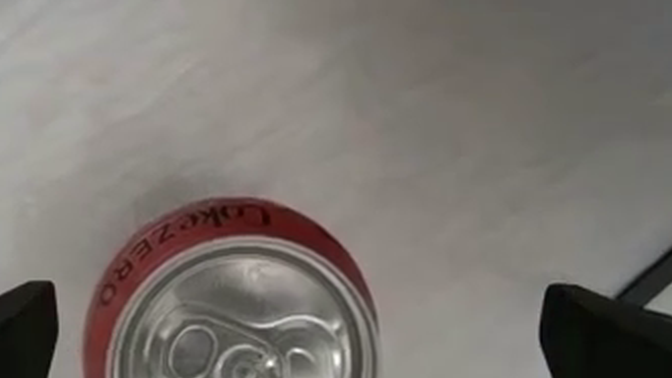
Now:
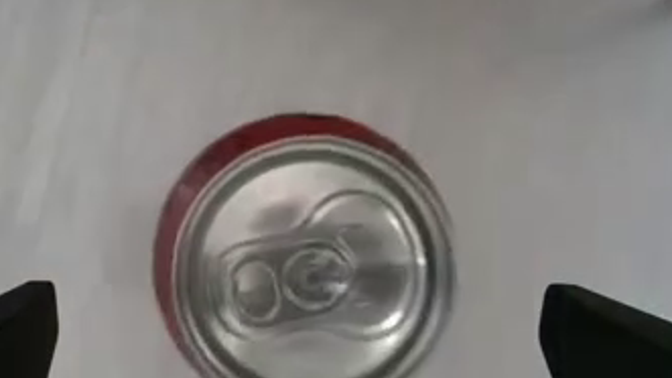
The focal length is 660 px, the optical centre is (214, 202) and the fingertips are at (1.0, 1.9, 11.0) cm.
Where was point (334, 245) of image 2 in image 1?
[279, 357]
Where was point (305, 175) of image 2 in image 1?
[293, 285]
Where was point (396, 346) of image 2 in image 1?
out of view
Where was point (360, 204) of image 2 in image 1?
[321, 338]
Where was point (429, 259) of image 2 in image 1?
out of view
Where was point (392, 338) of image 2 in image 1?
out of view
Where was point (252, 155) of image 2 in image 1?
[266, 241]
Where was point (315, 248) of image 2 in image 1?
[263, 351]
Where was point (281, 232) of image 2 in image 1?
[243, 322]
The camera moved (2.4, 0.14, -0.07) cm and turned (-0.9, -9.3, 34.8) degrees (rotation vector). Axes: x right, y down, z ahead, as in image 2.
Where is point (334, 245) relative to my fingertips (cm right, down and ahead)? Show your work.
In image 1: (279, 357)
Lens distortion: small
Without the rotation = (279, 357) rotated by (0.9, 9.3, -34.8) degrees = (461, 253)
Shift in x = 461 - 334 = 127 px
Pixels from centre = 461 - 214 = 247 px
Depth = (focal length * move right - pixels from centre * move ahead) / shift = (660 * 2.4 - 247 * (-0.07)) / 127 = (1584 - (-17.29)) / 127 = 1601.29 / 127 = 12.6 cm
Right of the camera = (x - centre x) * depth / focal length = (334 - 214) * 12.6 / 660 = 2.3 cm
Down from the camera = (y - centre y) * depth / focal length = (245 - 202) * 12.6 / 660 = 0.8 cm
Offset = (right, down, depth) - fingertips = (2.3, 0.8, 12.6) - (1.0, 1.9, 11.0) = (1.3, -1.1, 1.6) cm
Would closing now pinch that exact spot? no
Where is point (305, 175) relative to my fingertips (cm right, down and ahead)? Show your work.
In image 1: (293, 285)
Lens distortion: small
Without the rotation = (293, 285) rotated by (0.9, 9.3, -34.8) degrees = (430, 184)
Shift in x = 430 - 305 = 125 px
Pixels from centre = 430 - 214 = 216 px
Depth = (focal length * move right - pixels from centre * move ahead) / shift = (660 * 2.4 - 216 * (-0.07)) / 125 = (1584 - (-15.12)) / 125 = 1599.12 / 125 = 12.8 cm
Right of the camera = (x - centre x) * depth / focal length = (305 - 214) * 12.8 / 660 = 1.8 cm
Down from the camera = (y - centre y) * depth / focal length = (175 - 202) * 12.8 / 660 = -0.5 cm
Offset = (right, down, depth) - fingertips = (1.8, -0.5, 12.8) - (1.0, 1.9, 11.0) = (0.8, -2.4, 1.8) cm
Would closing now pinch that exact spot? no
